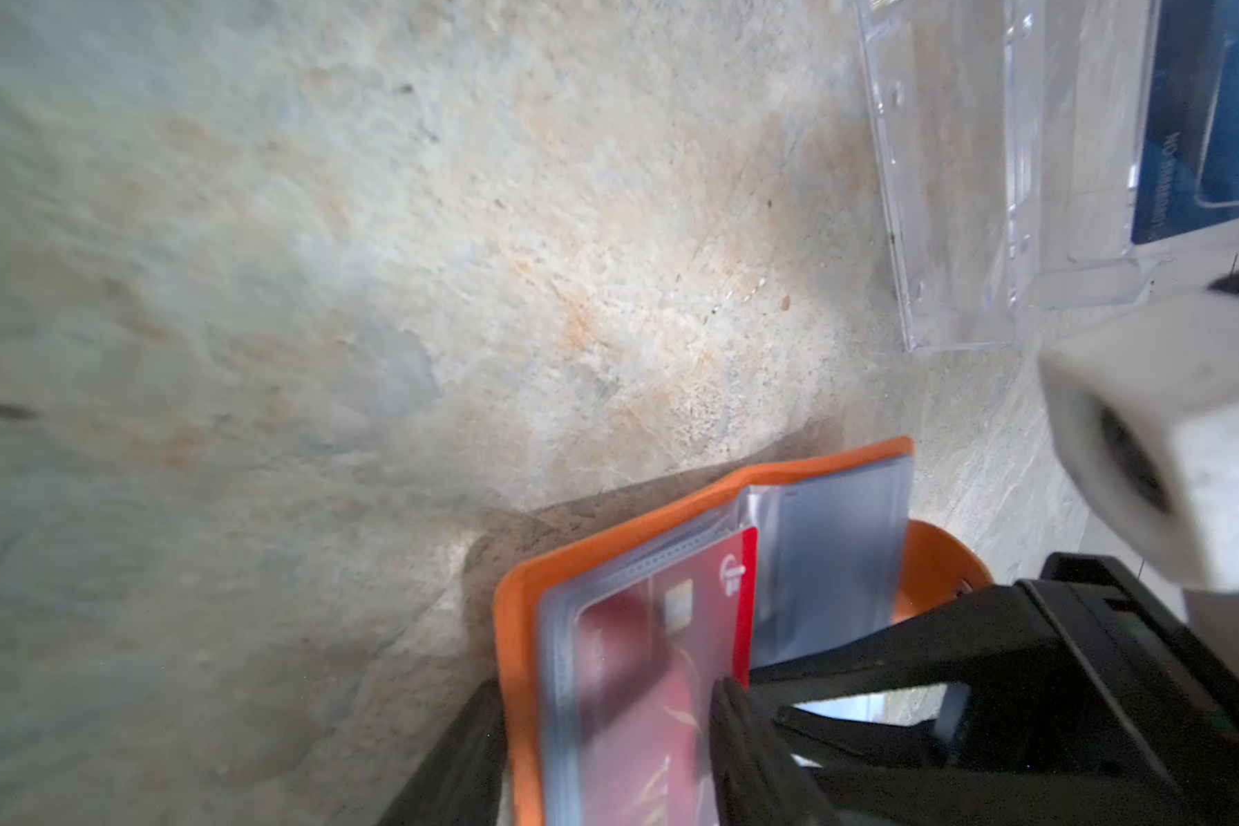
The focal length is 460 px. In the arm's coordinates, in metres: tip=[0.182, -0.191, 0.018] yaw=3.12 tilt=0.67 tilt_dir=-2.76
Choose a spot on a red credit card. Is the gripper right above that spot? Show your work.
Red credit card: pixel (664, 637)
Going straight down, the gripper lands at: (600, 705)
Error right in the image ≈ 0.017 m
Error up in the image ≈ 0.008 m
Image right, in the arm's axes = (cos(yaw), sin(yaw)) = (cos(3.12), sin(3.12)) = (-1.000, 0.022)
Image up, in the arm's axes = (-sin(yaw), cos(yaw)) = (-0.022, -1.000)
Move = error right * image right + error up * image up = 0.017 * (-1.000, 0.022) + 0.008 * (-0.022, -1.000) = (-0.017, -0.008) m
Goal = tip + move = (0.182, -0.191) + (-0.017, -0.008) = (0.165, -0.199) m
Length of the move = sqrt((-0.017)^2 + (-0.008)^2) = 0.019 m
Lined up (within 0.02 m)? 0.019 < 0.02, so yes
